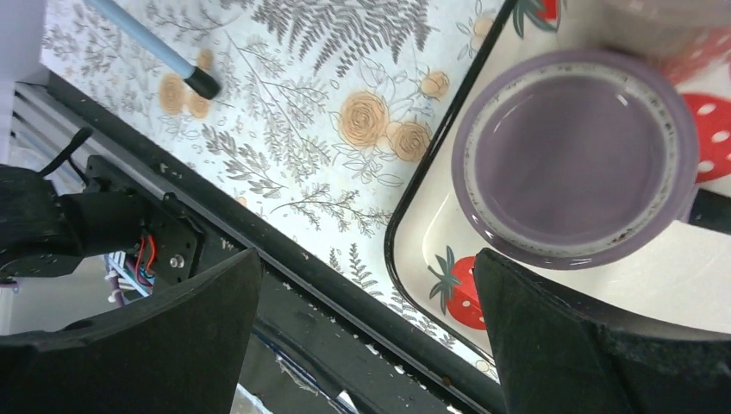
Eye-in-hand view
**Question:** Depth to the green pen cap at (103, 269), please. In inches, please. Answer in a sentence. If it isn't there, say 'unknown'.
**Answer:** unknown

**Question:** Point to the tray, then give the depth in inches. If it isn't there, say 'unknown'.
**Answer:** (411, 236), 9.9 in

